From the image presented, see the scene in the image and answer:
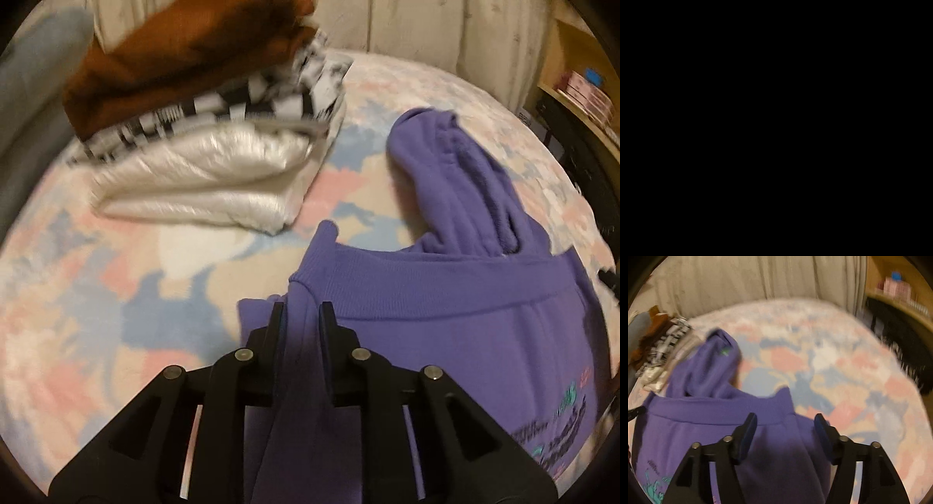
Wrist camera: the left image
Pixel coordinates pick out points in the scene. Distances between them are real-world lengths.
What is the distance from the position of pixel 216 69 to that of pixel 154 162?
0.321 feet

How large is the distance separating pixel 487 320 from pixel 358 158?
0.751ft

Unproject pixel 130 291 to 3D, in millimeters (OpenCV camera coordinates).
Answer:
(-154, 38, 167)

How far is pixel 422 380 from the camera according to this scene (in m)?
0.064

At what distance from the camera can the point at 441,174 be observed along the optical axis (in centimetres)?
22.3

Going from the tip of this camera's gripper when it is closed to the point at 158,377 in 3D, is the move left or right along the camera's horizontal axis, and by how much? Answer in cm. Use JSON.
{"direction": "left", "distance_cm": 5.0}

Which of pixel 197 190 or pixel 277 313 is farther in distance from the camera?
pixel 197 190

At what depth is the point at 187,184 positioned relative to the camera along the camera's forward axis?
186mm

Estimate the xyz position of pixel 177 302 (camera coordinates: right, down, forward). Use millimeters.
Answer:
(-101, 44, 165)

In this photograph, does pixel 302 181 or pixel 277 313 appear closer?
pixel 277 313

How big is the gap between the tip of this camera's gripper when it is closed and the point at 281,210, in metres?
0.093

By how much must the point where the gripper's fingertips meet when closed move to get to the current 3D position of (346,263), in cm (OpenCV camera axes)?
(2.8, -2.3, 3.2)

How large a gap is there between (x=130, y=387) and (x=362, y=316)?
0.589 feet

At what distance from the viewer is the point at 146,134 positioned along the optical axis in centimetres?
16.7

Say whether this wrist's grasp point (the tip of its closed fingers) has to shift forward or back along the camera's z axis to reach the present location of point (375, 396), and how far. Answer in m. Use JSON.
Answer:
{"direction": "back", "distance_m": 0.072}

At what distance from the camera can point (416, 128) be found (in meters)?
0.258

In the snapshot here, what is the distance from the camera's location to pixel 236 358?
7.4cm

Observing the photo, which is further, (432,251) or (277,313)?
(432,251)

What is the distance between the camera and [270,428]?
0.327 feet

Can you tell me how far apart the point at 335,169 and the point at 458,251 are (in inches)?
6.29

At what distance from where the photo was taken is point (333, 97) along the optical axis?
0.622ft

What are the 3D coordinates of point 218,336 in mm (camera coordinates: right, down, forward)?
(-61, 63, 153)

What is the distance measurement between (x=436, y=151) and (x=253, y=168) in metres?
0.219

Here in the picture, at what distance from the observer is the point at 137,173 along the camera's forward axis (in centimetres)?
17.8

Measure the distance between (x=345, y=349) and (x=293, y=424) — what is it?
61 mm
